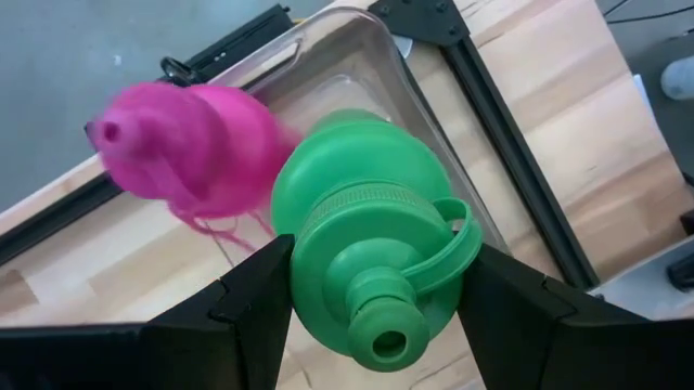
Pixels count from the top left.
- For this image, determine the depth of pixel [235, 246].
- 13.0 inches.
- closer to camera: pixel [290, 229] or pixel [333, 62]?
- Pixel [290, 229].
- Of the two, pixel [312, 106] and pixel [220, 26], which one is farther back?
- Pixel [220, 26].
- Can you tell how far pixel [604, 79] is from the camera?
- 12.0 inches.
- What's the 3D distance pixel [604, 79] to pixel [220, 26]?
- 44.7 inches.
